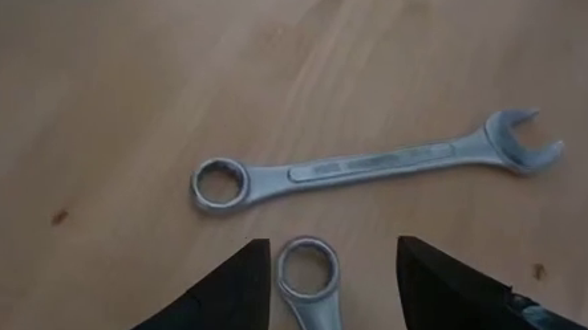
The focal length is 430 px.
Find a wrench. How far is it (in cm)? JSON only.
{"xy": [491, 147], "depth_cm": 16.7}
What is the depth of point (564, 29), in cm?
19.7
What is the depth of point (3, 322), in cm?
14.5
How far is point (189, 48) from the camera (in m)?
0.197
